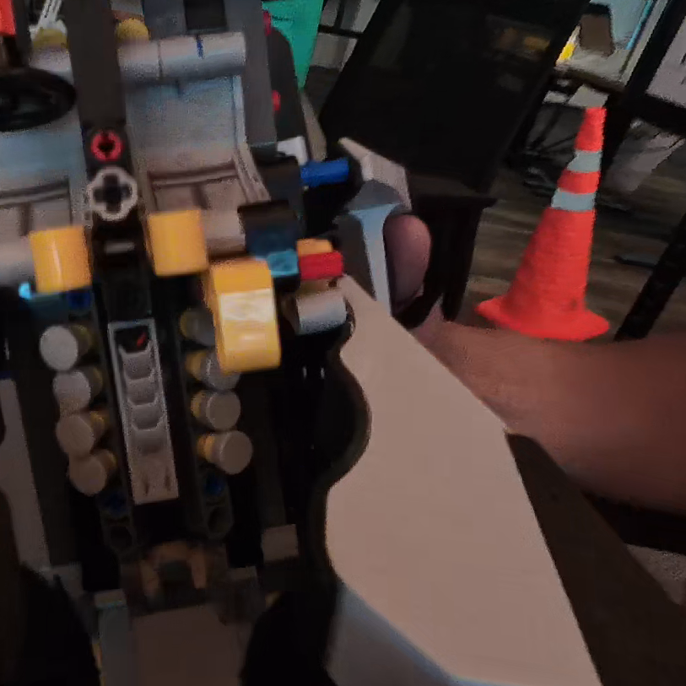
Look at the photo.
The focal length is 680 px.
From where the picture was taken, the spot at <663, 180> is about 200.8in away.
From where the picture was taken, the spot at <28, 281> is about 4.2in away.
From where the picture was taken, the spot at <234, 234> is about 4.3in away.
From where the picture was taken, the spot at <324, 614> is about 3.1in away.
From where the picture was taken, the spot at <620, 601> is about 3.1in away.
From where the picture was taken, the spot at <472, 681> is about 2.7in away.
